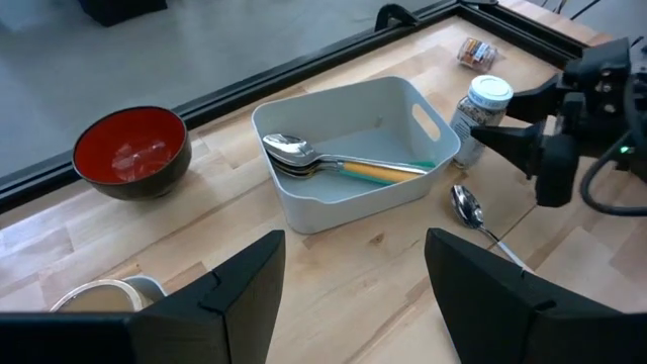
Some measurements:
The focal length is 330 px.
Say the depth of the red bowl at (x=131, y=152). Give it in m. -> 0.372 metres
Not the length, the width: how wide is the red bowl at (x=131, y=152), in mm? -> 116 millimetres
